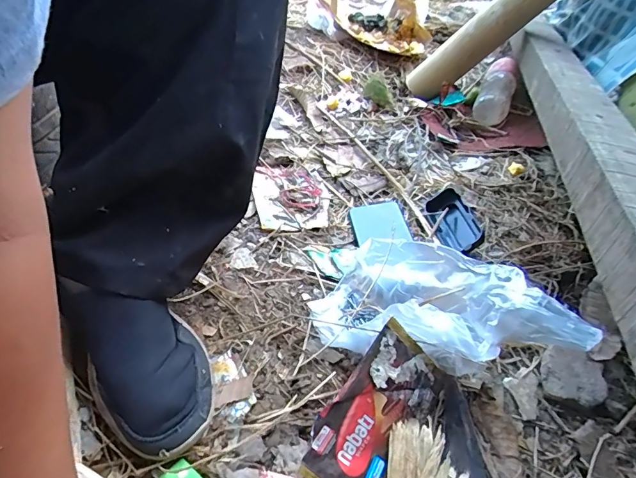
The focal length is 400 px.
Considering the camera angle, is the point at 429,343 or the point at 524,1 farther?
the point at 524,1

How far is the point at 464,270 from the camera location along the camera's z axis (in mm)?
415

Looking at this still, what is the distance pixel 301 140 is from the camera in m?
0.726

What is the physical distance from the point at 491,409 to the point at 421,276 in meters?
0.143

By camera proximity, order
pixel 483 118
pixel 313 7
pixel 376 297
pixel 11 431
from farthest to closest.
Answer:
pixel 313 7 → pixel 483 118 → pixel 376 297 → pixel 11 431

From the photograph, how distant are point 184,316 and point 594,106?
55.4 centimetres

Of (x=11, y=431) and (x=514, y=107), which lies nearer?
(x=11, y=431)

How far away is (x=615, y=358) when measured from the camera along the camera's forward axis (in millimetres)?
474

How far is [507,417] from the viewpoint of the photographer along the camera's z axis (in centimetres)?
38.8

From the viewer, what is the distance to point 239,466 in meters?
0.345

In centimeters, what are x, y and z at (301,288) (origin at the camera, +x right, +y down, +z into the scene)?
(-2.1, 6.0, 49.3)

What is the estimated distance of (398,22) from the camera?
1075 mm

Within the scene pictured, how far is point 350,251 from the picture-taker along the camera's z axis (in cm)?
54.0

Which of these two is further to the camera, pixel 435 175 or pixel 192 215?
pixel 435 175

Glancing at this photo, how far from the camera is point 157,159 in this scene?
0.354 m

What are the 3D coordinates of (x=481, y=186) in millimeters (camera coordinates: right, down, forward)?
(261, -83, 645)

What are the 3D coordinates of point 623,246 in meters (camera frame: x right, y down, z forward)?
(0.241, 0.006, 0.319)

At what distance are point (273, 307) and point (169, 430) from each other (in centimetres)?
17.5

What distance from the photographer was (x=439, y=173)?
682 millimetres

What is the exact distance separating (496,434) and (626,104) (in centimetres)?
52.3

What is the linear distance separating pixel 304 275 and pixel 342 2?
95.7 centimetres

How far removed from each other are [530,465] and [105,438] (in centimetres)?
37.9

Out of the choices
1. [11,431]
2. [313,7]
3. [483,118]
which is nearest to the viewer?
[11,431]
